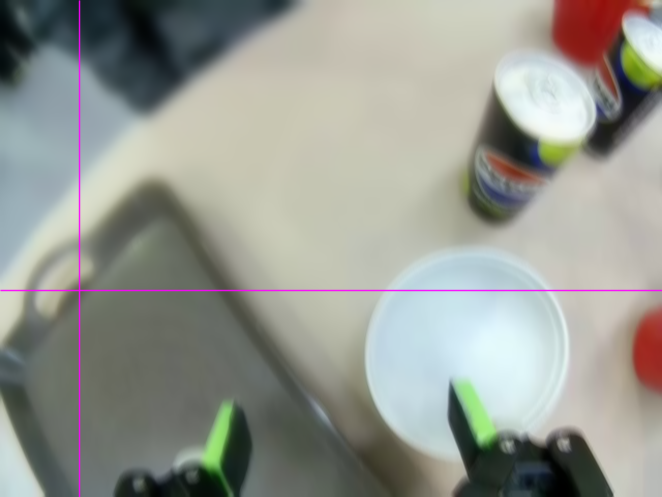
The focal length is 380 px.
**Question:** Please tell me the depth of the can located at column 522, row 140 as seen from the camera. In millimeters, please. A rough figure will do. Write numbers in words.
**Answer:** one hundred sixty millimetres

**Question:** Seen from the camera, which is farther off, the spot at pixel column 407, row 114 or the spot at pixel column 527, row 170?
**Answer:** the spot at pixel column 407, row 114

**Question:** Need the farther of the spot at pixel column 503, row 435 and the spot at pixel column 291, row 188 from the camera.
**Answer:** the spot at pixel column 291, row 188

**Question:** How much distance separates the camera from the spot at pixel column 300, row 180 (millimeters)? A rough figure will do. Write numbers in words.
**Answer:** two hundred sixty-seven millimetres

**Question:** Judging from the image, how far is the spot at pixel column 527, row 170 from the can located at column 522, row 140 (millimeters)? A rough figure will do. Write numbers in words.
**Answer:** twenty-four millimetres

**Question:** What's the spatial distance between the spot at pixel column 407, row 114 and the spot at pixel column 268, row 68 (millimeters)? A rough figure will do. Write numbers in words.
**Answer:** one hundred twenty-four millimetres

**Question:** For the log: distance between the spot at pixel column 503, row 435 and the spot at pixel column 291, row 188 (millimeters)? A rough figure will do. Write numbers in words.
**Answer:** two hundred fifteen millimetres

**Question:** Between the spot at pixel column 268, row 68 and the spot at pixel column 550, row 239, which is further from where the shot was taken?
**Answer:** the spot at pixel column 268, row 68

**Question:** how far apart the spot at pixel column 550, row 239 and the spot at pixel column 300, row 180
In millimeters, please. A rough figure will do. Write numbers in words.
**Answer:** one hundred ninety-four millimetres

